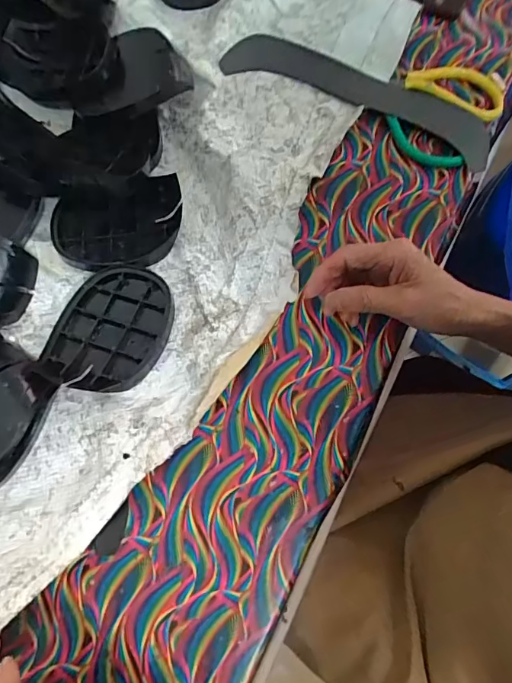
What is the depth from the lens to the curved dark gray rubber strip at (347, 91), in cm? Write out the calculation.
Edge pixels: (232, 46), (489, 149)
True size across the line of sight ≈ 29.2 cm
Size in pixels = √((489 − 232)² + (149 − 46)²) = 277 px
Focal length ≈ 470 px
Depth = focal length × true size / size in pixels = 470 × 29.2 / 277 = 49.5 cm
